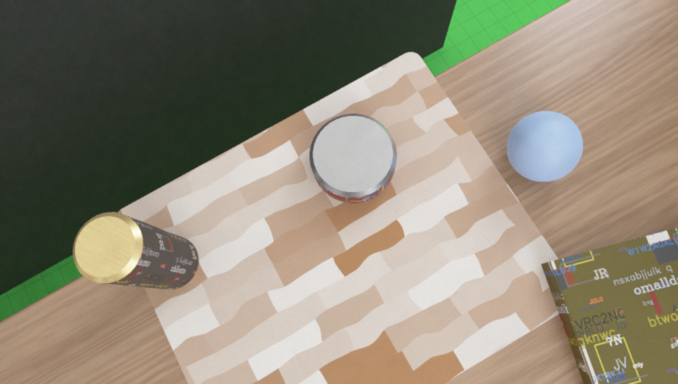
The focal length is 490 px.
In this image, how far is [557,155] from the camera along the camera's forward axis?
431mm

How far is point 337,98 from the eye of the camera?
1.708 ft

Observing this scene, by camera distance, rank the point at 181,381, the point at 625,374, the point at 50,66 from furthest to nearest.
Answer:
the point at 50,66, the point at 181,381, the point at 625,374

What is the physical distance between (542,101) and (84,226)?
17.50 inches

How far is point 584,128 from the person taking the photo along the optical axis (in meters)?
0.499

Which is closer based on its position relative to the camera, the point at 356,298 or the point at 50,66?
the point at 356,298

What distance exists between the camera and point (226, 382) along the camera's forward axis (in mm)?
460

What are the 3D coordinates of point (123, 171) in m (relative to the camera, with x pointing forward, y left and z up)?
(1.095, 0.484, 0.046)

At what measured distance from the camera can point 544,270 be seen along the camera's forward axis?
18.25 inches

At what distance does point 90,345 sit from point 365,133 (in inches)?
13.32

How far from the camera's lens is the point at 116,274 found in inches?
13.94

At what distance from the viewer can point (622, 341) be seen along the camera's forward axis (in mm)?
428

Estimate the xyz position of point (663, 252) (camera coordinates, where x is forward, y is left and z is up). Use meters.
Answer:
(0.444, -0.295, -0.055)

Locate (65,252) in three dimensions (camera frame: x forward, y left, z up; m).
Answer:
(1.311, 0.735, -0.162)

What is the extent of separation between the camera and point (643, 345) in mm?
426

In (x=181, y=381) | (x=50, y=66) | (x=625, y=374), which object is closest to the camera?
(x=625, y=374)

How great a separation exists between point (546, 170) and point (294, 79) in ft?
2.599

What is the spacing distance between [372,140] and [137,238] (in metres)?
0.229

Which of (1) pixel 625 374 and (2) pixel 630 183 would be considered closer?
(1) pixel 625 374

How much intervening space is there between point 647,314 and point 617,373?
0.192 feet

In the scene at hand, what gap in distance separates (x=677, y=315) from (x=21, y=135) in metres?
0.936

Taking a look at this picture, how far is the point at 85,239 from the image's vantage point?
0.361 meters

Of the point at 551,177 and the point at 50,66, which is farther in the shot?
the point at 50,66
